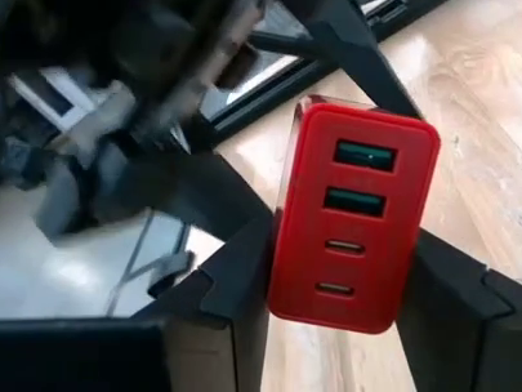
- grip width for the red plug block: 2.7 centimeters.
- the red plug block distance from lens: 8.0 centimeters.
- the red plug block estimated length: 4.5 centimeters.
